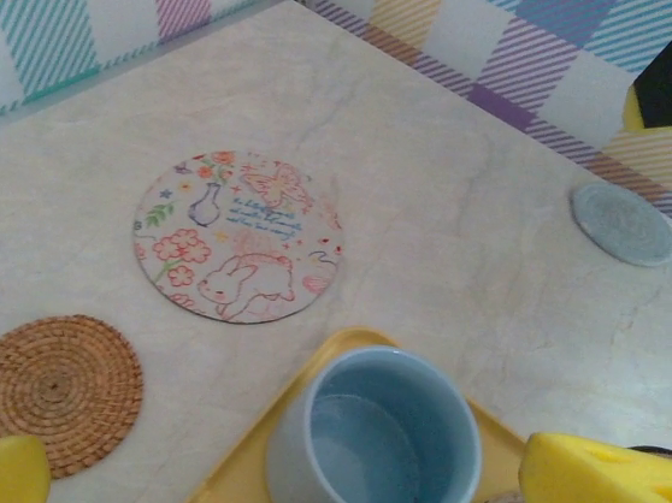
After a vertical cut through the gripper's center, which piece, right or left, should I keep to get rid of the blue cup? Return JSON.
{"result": "left"}
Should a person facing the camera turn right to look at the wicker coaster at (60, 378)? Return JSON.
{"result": "yes"}
